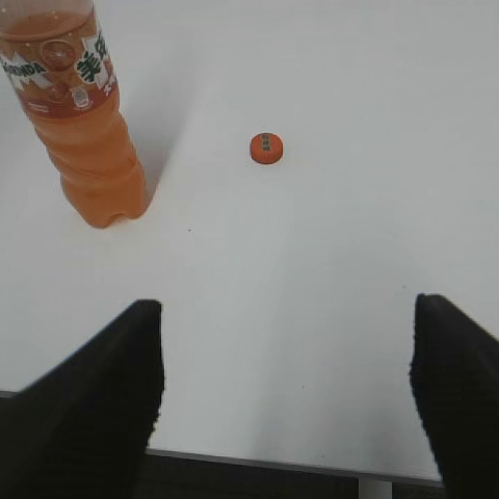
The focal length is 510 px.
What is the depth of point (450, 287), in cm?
39.3
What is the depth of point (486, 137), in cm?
49.6
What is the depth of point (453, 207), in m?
0.441
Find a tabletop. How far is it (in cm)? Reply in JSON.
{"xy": [398, 156], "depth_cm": 47.5}
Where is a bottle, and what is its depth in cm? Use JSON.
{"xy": [71, 114], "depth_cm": 32.3}
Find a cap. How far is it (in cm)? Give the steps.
Pixel: (266, 148)
Edges: (250, 149), (283, 149)
Size in pixels = 283 - 250 = 33 px
Actual size ≈ 3.0 cm
Distance = focal length · actual size / size in pixels = 510 · 3.0 / 33 = 46.4 cm
